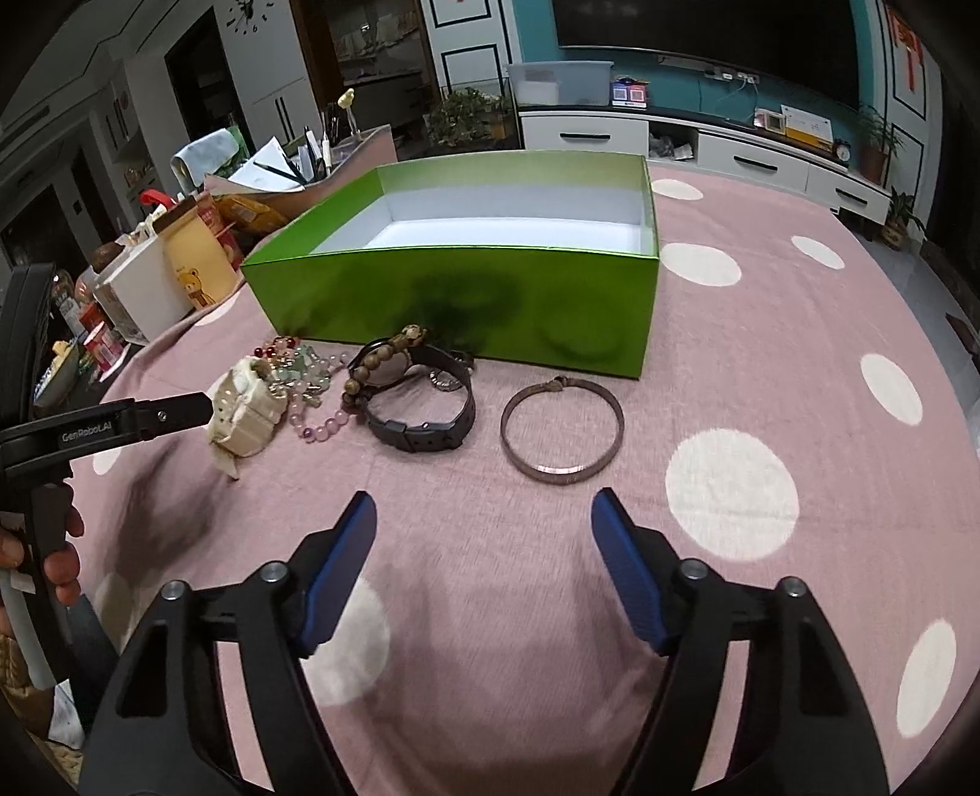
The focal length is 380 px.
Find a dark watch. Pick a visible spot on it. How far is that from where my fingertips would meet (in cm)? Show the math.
Where the fingertips would meet: at (488, 501), depth ≈ 12.9 cm
Dark watch: at (383, 363), depth ≈ 19.6 cm
Ahead = object depth - fingertip depth = 19.6 - 12.9 = 6.7 cm
Right of the fingertips ≈ -5.5 cm
Down from the fingertips ≈ -5.5 cm
Distance = √(ahead² + right² + down²) = √(6.7² + (-5.5)² + (-5.5)²) = 10.3 cm
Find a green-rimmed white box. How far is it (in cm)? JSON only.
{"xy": [515, 255], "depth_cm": 16.0}
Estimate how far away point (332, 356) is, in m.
0.234
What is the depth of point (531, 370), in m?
0.210
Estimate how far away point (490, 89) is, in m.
1.544
